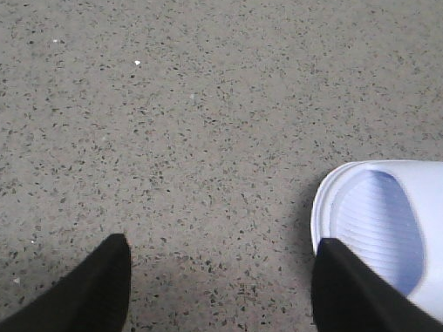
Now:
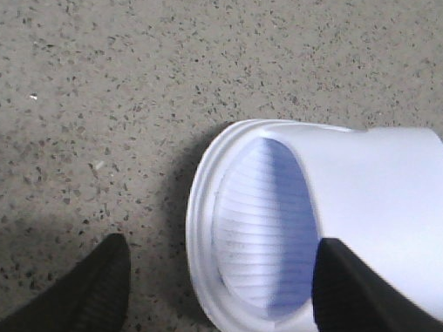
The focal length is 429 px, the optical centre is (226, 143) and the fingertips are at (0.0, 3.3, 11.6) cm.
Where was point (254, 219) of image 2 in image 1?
[368, 229]
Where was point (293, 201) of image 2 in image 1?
[401, 215]
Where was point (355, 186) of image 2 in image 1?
out of view
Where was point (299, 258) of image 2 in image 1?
[413, 256]
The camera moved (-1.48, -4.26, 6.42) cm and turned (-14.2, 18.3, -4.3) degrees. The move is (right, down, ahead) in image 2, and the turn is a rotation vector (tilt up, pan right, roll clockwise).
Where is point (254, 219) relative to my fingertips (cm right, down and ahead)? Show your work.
Same point in image 1: (368, 229)
Lens distortion: small
With the camera's turn undone = (368, 229) rotated by (14.2, -18.3, 4.3) degrees = (222, 124)
Disparity in y = 124 − 219 = -95 px
Pixels from centre = 124 − 143 = -19 px
Depth = (focal length × move down − pixels from centre × move ahead) ÷ disparity = (429 × (-4.26) − (-19) × 6.42) ÷ (-95) = (-1827.54 − (-121.98)) ÷ (-95) = -1705.56 ÷ (-95) = 18.0 cm
Right of the camera = (x − centre x) × depth ÷ focal length = (254 − 226) × 18.0 ÷ 429 = 1.2 cm
Down from the camera = (y − centre y) × depth ÷ focal length = (219 − 143) × 18.0 ÷ 429 = 3.2 cm
From the fingertips = (right, down, depth) − fingertips = (1.2, 3.2, 18.0) − (0.0, 3.3, 11.6) = (1.2, -0.1, 6.4) cm
Between the fingers? no
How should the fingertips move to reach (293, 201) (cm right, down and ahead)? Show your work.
Same point in image 1: (401, 215)
Lens distortion: small
With the camera's turn undone = (401, 215) rotated by (14.2, -18.3, 4.3) degrees = (252, 113)
Disparity in y = 113 − 201 = -88 px
Pixels from centre = 113 − 143 = -30 px
Depth = (focal length × move down − pixels from centre × move ahead) ÷ disparity = (429 × (-4.26) − (-30) × 6.42) ÷ (-88) = (-1827.54 − (-192.6)) ÷ (-88) = -1634.94 ÷ (-88) = 18.6 cm
Right of the camera = (x − centre x) × depth ÷ focal length = (293 − 226) × 18.6 ÷ 429 = 2.9 cm
Down from the camera = (y − centre y) × depth ÷ focal length = (201 − 143) × 18.6 ÷ 429 = 2.5 cm
From the fingertips = (right, down, depth) − fingertips = (2.9, 2.5, 18.6) − (0.0, 3.3, 11.6) = (2.9, -0.8, 7.0) cm
Between the fingers? no
